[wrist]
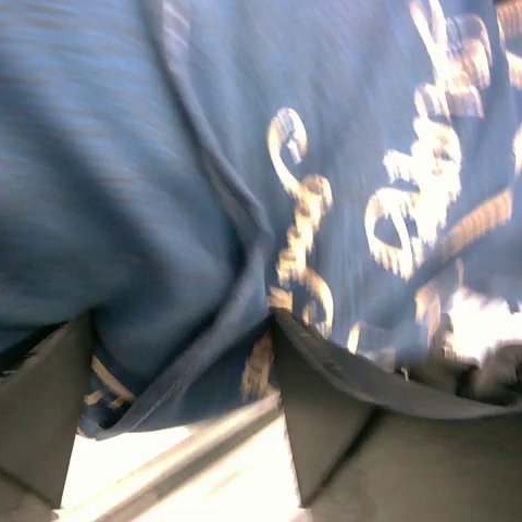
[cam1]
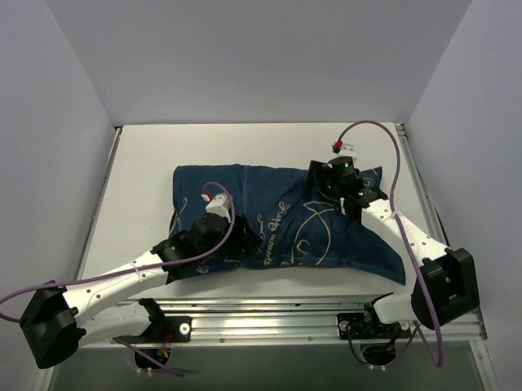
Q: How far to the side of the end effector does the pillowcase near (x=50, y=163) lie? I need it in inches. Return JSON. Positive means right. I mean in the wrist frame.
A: {"right_in": -1.0}
